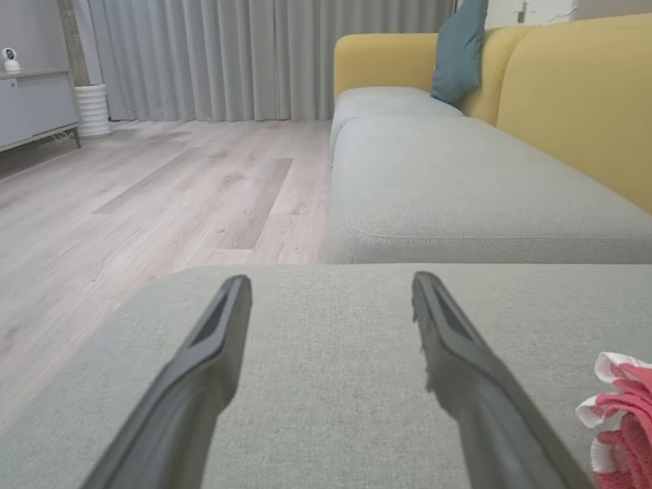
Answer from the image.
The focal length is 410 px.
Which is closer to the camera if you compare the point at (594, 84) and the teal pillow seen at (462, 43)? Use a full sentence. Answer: The point at (594, 84) and the teal pillow seen at (462, 43) differ in depth, and the closer of them is the point at (594, 84).
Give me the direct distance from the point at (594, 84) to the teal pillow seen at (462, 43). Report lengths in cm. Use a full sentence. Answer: distance from the point at (594, 84) to the teal pillow seen at (462, 43) is roughly 94.0 cm
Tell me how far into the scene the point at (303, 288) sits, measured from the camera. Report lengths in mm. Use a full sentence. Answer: The distance between the lens and the point at (303, 288) is 437 mm.
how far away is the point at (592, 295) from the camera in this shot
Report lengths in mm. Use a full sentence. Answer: The distance from the camera to the point at (592, 295) is 401 mm.
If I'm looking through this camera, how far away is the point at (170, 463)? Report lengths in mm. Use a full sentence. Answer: In this image, the depth of the point at (170, 463) is roughly 61 mm.
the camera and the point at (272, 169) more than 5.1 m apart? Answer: No.
